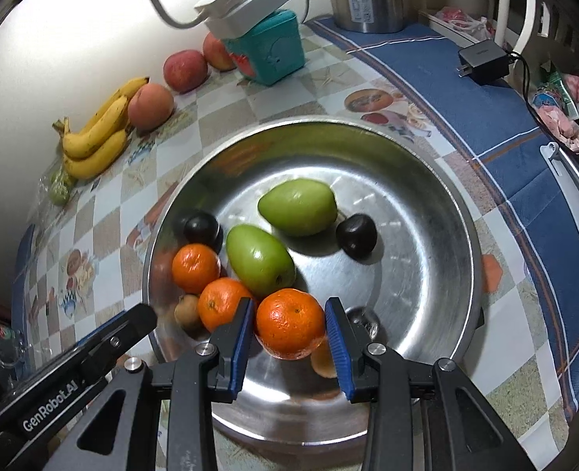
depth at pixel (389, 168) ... 16.3 cm.
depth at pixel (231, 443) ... 13.0 cm.
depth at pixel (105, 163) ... 29.0 cm.
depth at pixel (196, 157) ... 23.8 cm.
